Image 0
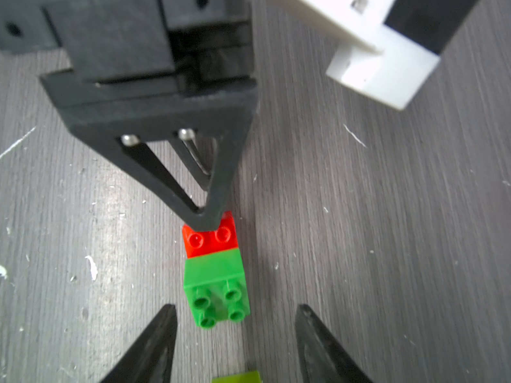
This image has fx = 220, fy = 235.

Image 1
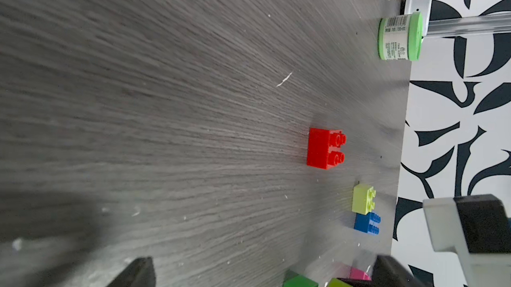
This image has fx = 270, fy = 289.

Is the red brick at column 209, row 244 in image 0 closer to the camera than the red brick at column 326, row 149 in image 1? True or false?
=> true
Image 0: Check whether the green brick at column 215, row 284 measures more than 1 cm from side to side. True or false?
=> true
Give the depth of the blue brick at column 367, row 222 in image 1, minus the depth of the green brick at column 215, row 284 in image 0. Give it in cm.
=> 27.2 cm
